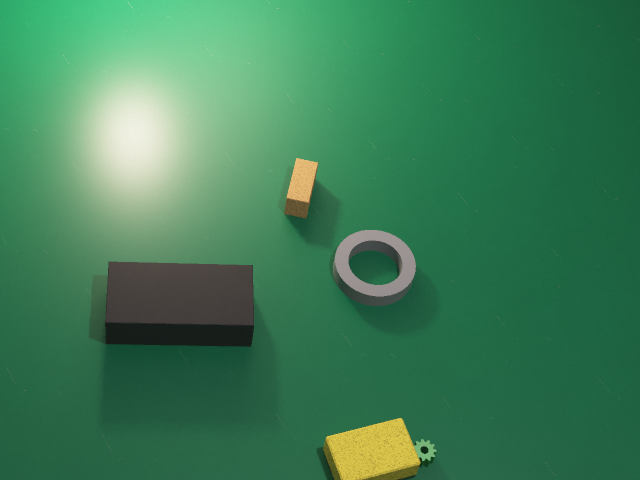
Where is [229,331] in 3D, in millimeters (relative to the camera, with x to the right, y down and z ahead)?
(-118, 119, 1675)

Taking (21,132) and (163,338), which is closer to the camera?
(163,338)

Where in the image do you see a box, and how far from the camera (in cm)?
(179,304), 167.3 cm

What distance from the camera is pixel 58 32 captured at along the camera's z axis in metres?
2.010

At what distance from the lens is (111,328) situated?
1.655 meters

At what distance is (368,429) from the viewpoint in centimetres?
161.2

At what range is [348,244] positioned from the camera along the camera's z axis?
5.899ft

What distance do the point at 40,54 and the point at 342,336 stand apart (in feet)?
2.180

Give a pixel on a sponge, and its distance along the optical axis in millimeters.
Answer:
[372,453], 1592 millimeters

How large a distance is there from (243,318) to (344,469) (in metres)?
0.240

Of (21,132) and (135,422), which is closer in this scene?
(135,422)

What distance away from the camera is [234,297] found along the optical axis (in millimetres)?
1689

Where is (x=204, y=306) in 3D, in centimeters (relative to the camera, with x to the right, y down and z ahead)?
(-15.0, 8.6, 167.5)

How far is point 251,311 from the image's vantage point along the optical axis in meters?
1.679

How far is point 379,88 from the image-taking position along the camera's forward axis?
201.7 cm

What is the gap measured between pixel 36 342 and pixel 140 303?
146 millimetres

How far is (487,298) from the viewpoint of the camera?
70.86 inches

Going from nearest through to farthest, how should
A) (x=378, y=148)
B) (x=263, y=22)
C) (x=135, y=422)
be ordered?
(x=135, y=422) < (x=378, y=148) < (x=263, y=22)

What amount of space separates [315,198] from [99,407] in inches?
17.89
